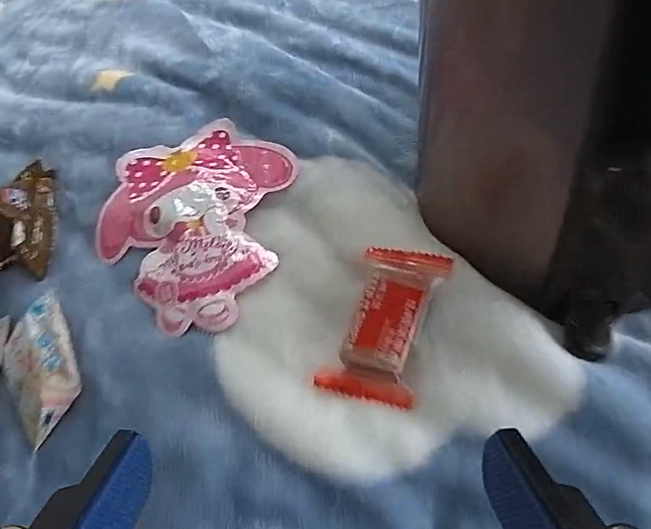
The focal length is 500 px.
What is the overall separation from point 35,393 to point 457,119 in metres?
0.19

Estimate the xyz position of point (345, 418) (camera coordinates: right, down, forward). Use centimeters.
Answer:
(0.7, 5.3, 16.8)

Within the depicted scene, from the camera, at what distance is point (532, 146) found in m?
0.14

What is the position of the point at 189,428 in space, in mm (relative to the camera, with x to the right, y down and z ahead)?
(-49, 59, 170)

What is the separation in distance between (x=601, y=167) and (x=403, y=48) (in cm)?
21.3

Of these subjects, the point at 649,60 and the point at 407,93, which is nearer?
the point at 649,60

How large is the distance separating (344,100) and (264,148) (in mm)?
57

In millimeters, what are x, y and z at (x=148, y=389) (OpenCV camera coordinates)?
(-68, 47, 181)

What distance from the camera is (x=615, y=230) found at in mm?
126

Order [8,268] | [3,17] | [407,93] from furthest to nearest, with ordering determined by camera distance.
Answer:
[3,17] > [407,93] > [8,268]

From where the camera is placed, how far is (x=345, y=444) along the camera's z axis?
0.531 feet

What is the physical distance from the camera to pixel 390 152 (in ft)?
0.81

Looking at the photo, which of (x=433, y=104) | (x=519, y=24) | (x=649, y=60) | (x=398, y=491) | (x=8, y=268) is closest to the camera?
(x=649, y=60)

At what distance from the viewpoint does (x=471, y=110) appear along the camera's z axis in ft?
0.52

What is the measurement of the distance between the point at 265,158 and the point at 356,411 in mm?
133

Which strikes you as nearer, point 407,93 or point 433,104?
point 433,104

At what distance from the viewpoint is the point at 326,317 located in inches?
7.57

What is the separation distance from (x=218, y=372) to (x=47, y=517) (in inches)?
4.21

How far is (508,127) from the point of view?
0.487 feet

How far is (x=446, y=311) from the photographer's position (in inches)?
7.27

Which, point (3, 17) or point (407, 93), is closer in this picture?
point (407, 93)

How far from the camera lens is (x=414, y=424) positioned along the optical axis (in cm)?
16.3

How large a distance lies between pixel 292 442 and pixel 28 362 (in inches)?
4.41
